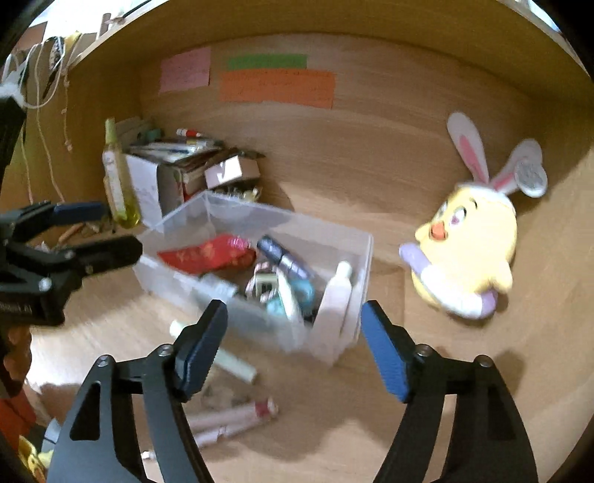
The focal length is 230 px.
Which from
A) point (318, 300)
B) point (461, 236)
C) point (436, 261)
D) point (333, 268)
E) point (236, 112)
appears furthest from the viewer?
point (236, 112)

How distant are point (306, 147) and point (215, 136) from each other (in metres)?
0.19

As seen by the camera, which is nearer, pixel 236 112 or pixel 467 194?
pixel 467 194

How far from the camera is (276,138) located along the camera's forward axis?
1.211 feet

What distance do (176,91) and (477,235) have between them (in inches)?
23.02

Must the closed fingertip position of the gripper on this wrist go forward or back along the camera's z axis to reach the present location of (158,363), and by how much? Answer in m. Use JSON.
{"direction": "back", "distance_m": 0.067}

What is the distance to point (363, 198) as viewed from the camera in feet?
1.23

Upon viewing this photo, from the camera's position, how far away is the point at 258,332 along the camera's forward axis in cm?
20.6

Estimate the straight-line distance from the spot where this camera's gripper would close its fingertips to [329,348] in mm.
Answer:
79

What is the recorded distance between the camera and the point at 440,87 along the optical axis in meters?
0.22

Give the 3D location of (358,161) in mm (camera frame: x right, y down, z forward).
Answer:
(106, -139, 343)

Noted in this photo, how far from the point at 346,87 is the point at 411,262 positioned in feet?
0.89

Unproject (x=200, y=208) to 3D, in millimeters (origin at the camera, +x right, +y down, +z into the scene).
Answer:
(-142, -59, 332)

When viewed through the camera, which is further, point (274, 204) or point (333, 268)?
point (274, 204)

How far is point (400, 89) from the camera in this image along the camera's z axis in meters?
0.25

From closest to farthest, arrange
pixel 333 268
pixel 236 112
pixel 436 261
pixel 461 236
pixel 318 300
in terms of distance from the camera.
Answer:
pixel 461 236 → pixel 436 261 → pixel 318 300 → pixel 333 268 → pixel 236 112

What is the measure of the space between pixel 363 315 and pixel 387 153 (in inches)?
11.69

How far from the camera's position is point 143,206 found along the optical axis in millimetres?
371

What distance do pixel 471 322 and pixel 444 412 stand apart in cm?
15.8

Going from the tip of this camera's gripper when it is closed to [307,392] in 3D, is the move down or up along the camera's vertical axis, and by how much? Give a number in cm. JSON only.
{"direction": "down", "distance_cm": 10.4}

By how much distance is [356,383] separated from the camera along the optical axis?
199 millimetres

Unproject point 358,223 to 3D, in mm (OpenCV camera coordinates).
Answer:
(118, -42, 401)

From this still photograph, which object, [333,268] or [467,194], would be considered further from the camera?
[333,268]

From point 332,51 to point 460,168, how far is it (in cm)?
26.9

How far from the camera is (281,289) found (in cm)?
25.2

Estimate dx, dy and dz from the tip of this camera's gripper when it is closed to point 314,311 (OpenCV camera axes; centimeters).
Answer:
(2.4, 3.9, 13.4)

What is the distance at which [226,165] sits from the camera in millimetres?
350
